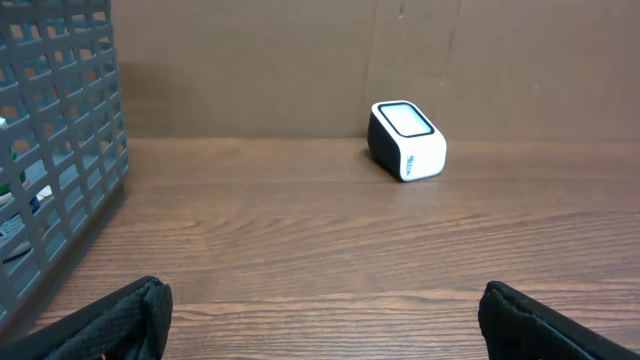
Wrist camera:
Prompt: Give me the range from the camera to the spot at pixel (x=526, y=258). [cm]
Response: 36.4 centimeters, roughly.

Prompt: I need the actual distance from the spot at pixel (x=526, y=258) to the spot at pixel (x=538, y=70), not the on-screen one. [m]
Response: About 0.425 meters, straight-line.

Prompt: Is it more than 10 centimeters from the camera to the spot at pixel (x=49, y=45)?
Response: yes

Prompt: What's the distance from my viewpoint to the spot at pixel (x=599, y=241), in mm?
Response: It's 398 millimeters away.

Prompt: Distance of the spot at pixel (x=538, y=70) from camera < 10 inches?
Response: no

